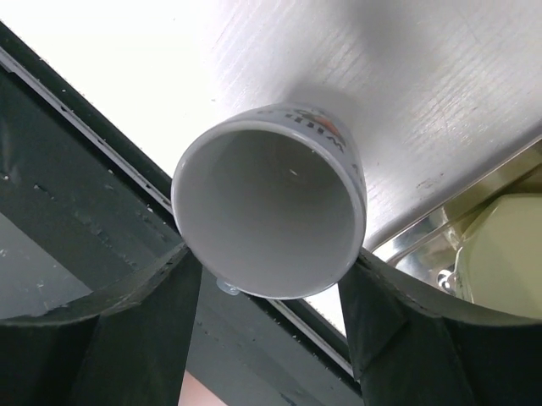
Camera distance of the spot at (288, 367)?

27.8 cm.

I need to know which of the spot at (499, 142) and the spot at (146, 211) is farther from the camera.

The spot at (146, 211).

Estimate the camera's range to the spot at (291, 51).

16.8 cm.

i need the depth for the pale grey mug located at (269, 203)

16.5 cm.

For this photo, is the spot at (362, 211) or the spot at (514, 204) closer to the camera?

The spot at (362, 211).

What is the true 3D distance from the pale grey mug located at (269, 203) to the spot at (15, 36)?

20.3 cm.

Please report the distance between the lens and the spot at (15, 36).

21.2 cm.

